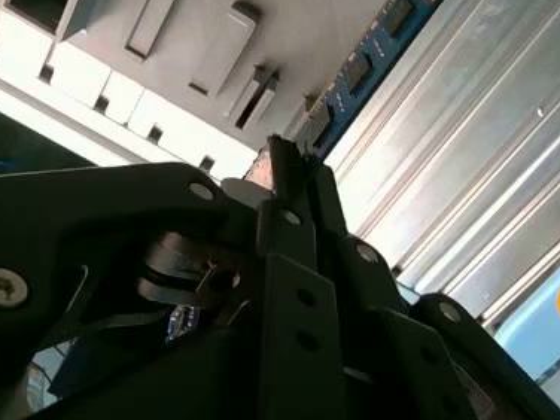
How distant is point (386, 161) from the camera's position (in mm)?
390

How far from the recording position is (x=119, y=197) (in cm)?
10.3

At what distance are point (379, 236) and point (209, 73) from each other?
16.3 cm

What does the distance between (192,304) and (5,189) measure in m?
0.041

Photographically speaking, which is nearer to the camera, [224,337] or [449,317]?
[224,337]

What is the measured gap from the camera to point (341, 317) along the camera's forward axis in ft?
0.375

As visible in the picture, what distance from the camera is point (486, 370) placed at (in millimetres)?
112

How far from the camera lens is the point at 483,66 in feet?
1.169

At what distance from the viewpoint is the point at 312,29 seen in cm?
34.6

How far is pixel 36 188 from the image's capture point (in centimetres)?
9.4

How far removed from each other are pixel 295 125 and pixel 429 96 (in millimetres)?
85

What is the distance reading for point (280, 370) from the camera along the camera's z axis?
0.258 feet

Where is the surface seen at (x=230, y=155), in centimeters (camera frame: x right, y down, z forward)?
(-3.4, -3.6, 39.5)

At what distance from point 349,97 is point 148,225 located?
0.075 meters

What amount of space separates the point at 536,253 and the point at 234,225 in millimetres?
355

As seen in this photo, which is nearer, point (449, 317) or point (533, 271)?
point (449, 317)

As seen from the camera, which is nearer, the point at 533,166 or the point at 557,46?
the point at 557,46

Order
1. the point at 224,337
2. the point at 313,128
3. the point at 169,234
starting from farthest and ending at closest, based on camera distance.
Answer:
1. the point at 313,128
2. the point at 169,234
3. the point at 224,337

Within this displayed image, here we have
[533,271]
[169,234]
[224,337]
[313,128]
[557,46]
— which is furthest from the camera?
[533,271]

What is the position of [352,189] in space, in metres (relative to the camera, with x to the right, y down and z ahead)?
(0.048, -0.013, 0.401)

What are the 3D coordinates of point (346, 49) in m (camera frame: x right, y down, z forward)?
(0.039, -0.094, 0.351)

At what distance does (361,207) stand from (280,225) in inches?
11.52

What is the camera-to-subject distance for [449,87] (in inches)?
14.33
